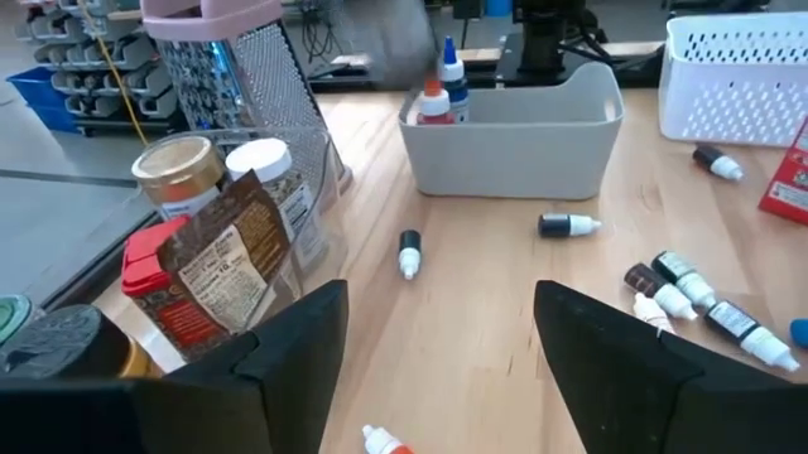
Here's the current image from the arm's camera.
How far is the grater at [240, 63] beyond where the jaws currently end, along the gripper axis? Tell me briefly.

Around 25.3 cm forward.

In this picture, how far from the camera is the grey tray at [518, 139]? Tell me briefly.

Maybe 33.1 cm.

For alignment with the grey tray at [518, 139], how much vertical motion in the tool frame does the gripper need? Answer in a sentence.

Moving 1.2 cm up aligns it.

left/right + up/down from the gripper axis to the grater at [240, 63]
Answer in a sentence.

Jog 14.4 cm to the left and 7.0 cm up.

